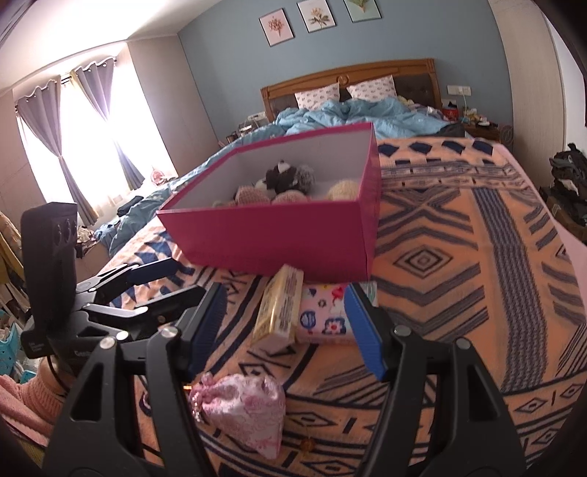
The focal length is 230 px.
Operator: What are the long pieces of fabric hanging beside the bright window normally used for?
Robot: They are curtains, used to block light and give privacy.
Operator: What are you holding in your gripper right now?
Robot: Nothing that I can clearly see.
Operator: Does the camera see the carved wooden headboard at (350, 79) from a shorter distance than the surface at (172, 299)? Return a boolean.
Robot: False
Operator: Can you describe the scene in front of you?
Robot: I see a bedroom with a large open box resting on a patterned bed covering, with some soft-looking items inside it and a few more things lying in front of it. Behind it are a rumpled light-blue quilt, pillows and a wooden headboard against a grey-blue wall with small pictures. A bright window with curtains is on the left, and black gripper parts are visible in the foreground.
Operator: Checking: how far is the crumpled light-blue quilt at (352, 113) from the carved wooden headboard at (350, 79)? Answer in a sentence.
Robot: The distance separating the crumpled light-blue quilt at (352, 113) and the carved wooden headboard at (350, 79) is roughly 63.1 cm.
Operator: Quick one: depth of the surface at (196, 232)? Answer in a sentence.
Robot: The surface at (196, 232) is at a depth of 27.8 cm.
